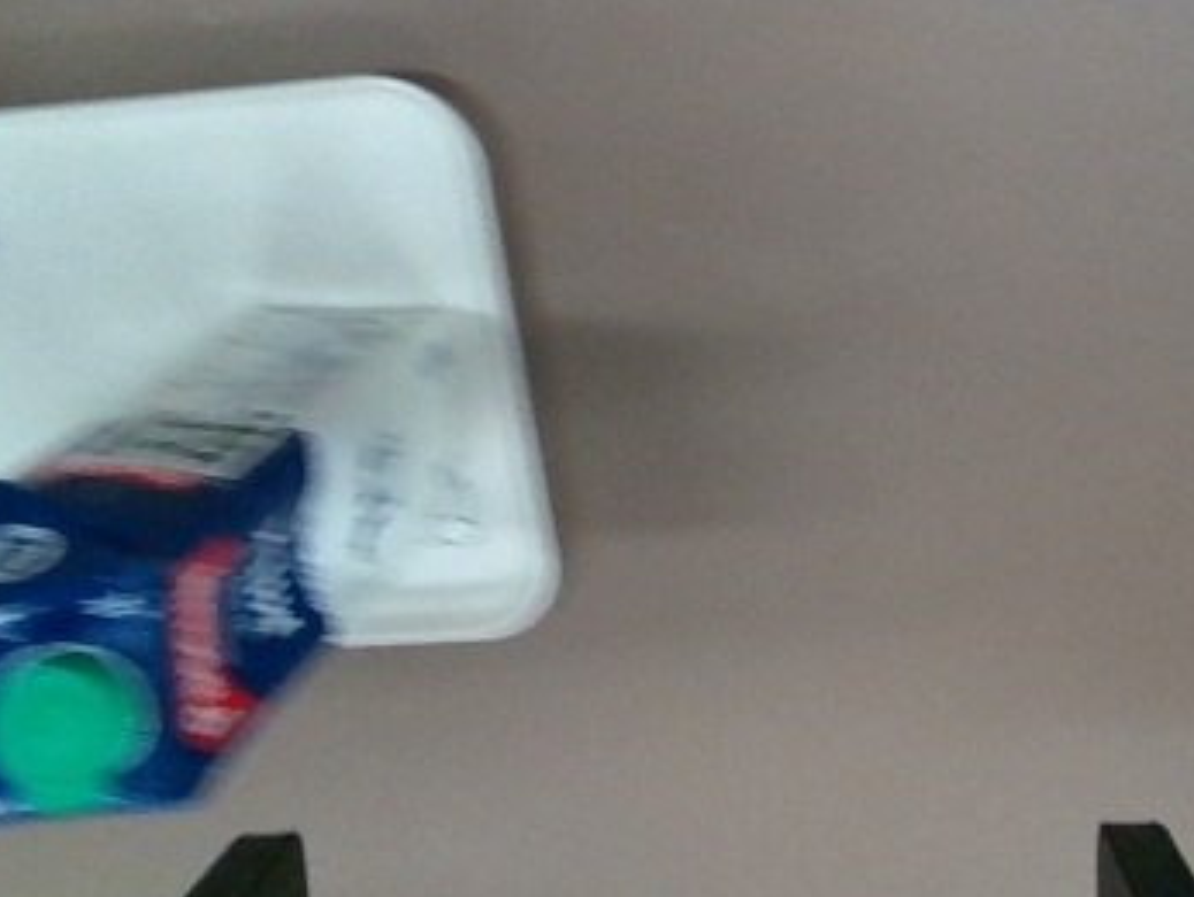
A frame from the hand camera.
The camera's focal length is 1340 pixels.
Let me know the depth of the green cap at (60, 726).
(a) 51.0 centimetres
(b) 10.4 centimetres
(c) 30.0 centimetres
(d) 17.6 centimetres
(c)
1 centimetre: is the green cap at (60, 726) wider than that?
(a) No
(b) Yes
(b)
